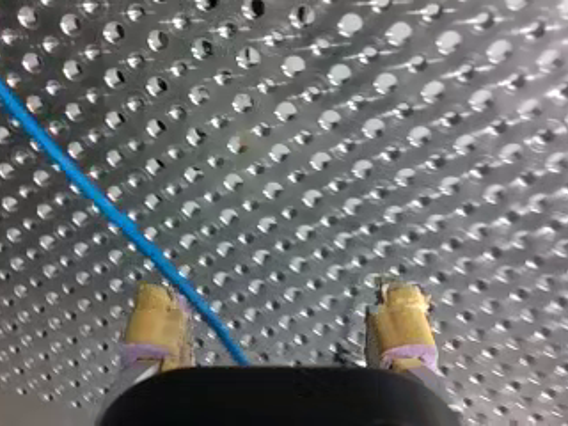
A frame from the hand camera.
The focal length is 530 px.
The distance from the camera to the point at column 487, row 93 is 22.3cm.
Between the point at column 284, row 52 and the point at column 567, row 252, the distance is 16.0cm.
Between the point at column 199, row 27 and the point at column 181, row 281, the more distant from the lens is the point at column 181, row 281.
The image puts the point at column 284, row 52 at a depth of 22.7cm.
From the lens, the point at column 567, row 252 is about 25.3cm away.
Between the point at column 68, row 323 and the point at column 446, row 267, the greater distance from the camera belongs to the point at column 68, row 323.
